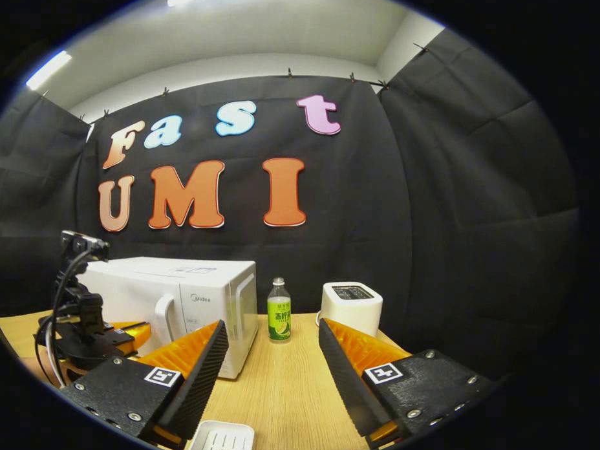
[request] Checking: how far is the green-labelled bottle near column 278, row 311 from my camera right now?
A. 47 centimetres
B. 86 centimetres
C. 25 centimetres
[reply] A
[request] How far from the camera would you say point column 348, row 202 is?
A. 80 centimetres
B. 46 centimetres
[reply] A
[request] Which is closest to the camera between point column 342, row 306 and the microwave near column 191, row 297?
A. the microwave near column 191, row 297
B. point column 342, row 306
[reply] A
[request] Give me the depth of point column 258, row 103.
A. 81 centimetres
B. 39 centimetres
C. 56 centimetres
[reply] A
